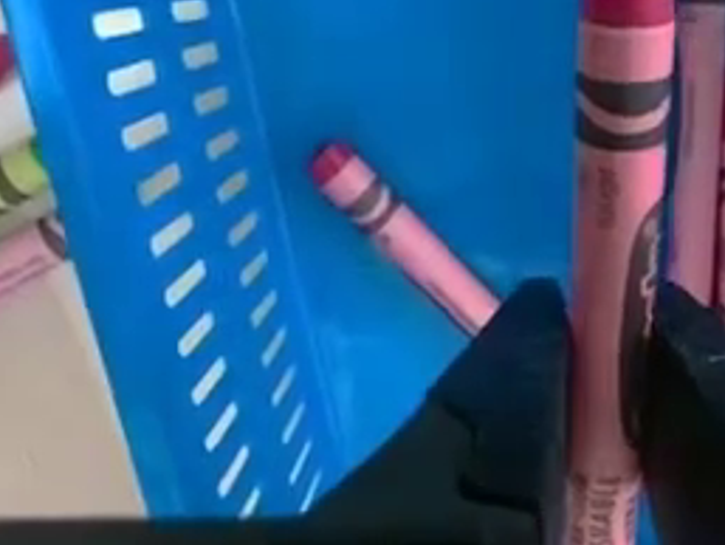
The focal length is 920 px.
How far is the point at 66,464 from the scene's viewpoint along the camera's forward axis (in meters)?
0.18

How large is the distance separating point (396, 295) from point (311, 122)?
0.113 feet

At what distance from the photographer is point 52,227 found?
164mm

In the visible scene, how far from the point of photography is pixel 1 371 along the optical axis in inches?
7.04

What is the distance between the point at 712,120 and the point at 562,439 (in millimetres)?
92

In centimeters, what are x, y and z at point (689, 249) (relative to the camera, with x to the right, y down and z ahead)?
(5.8, -0.4, 15.8)

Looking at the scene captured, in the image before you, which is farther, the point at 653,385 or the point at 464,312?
the point at 464,312

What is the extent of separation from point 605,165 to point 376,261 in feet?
0.30

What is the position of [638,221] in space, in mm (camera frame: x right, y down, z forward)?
(25, -4, 81)

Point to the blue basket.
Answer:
(204, 100)

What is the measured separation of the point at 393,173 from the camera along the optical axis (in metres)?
0.16

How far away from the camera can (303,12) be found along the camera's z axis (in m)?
0.15

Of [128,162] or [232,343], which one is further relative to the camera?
[232,343]

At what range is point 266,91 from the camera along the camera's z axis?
159 millimetres

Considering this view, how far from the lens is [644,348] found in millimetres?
89

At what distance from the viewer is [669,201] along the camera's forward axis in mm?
159

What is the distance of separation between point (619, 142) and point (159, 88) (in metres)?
0.07

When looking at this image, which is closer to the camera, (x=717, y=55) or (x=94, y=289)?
(x=94, y=289)
